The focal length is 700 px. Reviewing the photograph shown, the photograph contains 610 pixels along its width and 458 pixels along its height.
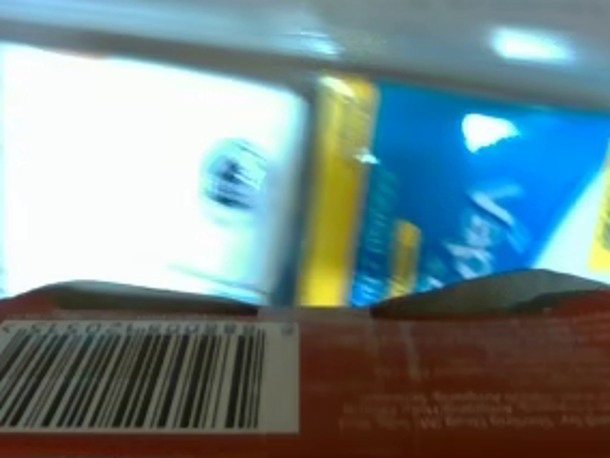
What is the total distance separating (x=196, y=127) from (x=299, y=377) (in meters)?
0.12

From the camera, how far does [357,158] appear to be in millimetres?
170

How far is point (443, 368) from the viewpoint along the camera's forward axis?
0.204ft

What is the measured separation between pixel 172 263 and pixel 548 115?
0.322 feet

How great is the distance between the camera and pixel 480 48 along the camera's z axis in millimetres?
200

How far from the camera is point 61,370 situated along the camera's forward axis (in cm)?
6.1

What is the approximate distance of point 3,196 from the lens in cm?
18.6

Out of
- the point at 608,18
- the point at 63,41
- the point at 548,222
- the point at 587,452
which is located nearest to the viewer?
the point at 587,452

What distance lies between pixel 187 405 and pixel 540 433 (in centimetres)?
2.9

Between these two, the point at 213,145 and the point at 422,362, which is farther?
the point at 213,145

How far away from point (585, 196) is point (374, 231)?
0.165 ft

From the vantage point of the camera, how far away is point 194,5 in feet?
0.69

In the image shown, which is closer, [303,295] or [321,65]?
[303,295]

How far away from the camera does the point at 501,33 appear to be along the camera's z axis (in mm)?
199

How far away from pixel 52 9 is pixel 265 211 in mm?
101

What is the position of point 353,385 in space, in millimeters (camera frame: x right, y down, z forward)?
(4, 14, 60)

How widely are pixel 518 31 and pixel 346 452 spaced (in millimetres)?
172

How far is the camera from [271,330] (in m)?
0.07

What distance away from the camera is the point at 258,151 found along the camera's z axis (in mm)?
168

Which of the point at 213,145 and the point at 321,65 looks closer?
the point at 213,145

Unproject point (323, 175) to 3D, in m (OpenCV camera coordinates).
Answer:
(0.004, -0.013, 0.172)

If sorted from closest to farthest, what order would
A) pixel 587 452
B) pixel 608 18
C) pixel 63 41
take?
pixel 587 452
pixel 608 18
pixel 63 41

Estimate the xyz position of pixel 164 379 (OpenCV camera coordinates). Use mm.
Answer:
(-12, 13, 60)
